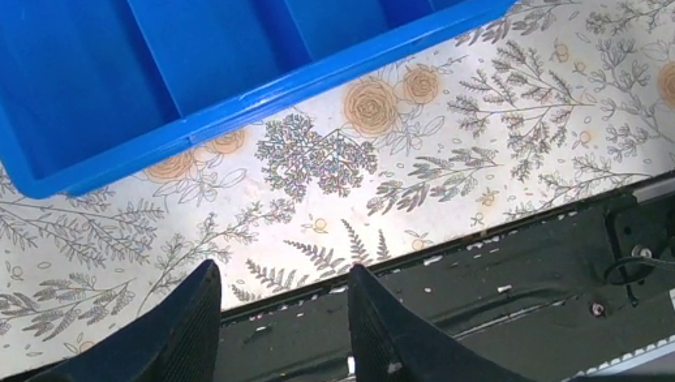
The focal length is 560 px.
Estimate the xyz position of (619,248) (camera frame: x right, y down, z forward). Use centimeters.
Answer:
(21.4, 4.4, 44.2)

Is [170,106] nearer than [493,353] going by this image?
Yes

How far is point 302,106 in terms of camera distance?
0.39 metres

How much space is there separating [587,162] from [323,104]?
0.21 meters

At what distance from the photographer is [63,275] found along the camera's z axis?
346mm

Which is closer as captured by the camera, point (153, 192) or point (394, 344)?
point (394, 344)

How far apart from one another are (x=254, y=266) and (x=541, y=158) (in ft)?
0.76

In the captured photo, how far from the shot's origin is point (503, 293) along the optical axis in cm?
42.3

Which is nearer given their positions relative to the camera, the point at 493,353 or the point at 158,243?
the point at 158,243

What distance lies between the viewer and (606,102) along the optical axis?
1.493 feet

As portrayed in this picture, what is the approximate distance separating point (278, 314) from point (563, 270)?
0.721 ft

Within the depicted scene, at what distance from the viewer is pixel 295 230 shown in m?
0.39

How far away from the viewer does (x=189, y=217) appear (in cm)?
36.9

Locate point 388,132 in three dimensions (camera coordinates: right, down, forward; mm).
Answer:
(36, -42, 408)

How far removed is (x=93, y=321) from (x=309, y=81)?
8.19 inches

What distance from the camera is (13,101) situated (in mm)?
297

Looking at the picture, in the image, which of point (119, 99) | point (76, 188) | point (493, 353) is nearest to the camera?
point (76, 188)

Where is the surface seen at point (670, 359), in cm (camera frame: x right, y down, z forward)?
(26.1, 13.3, 45.5)

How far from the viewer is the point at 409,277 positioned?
1.330ft

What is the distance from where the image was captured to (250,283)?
377 mm

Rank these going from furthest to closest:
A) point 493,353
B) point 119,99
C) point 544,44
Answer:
point 544,44 > point 493,353 > point 119,99

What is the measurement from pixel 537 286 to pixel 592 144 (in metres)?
0.12

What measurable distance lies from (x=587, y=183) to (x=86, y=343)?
1.255 feet
